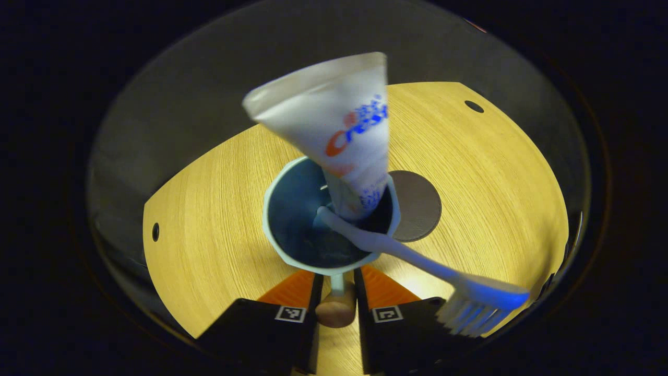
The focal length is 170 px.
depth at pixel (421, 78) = 288 millimetres
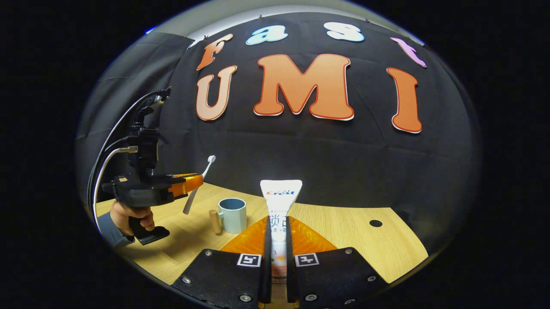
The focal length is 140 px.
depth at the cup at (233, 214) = 287 millimetres
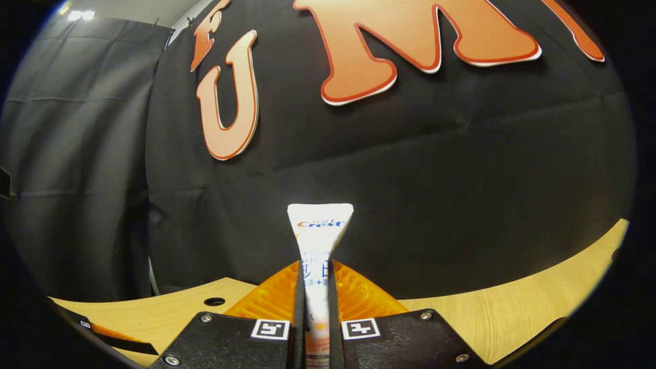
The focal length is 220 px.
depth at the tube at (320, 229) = 163 millimetres
